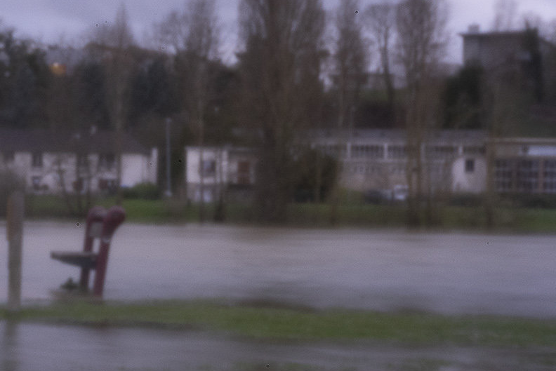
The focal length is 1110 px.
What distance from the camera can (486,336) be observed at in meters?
12.1

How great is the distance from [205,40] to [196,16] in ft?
6.25

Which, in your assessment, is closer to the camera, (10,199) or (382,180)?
(10,199)

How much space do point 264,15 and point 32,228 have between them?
51.1 feet

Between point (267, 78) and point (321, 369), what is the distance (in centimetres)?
4161

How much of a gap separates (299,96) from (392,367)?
1639 inches

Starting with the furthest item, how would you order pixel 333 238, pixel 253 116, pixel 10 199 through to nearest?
pixel 253 116, pixel 333 238, pixel 10 199

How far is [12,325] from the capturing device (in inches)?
449

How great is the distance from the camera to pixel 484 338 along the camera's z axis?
39.2 feet

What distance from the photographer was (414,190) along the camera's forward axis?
55.1 m

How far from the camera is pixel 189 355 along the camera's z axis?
986 cm

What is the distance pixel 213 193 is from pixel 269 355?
162 ft

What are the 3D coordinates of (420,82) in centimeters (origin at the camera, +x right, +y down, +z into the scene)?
(696, -507, 5659)

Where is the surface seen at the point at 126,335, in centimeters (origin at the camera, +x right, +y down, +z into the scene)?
(-151, 150, 1103)

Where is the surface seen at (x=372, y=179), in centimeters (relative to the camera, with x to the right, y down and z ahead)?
(567, -32, 6922)

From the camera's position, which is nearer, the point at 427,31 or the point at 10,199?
the point at 10,199

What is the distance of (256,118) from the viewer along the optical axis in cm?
5127

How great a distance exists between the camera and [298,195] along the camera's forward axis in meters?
60.0

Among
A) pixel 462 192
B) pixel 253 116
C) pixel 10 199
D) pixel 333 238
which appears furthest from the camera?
pixel 462 192

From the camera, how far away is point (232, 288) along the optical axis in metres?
17.4

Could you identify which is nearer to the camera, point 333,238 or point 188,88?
point 333,238

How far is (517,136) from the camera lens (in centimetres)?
6603

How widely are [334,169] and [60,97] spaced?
18932 millimetres
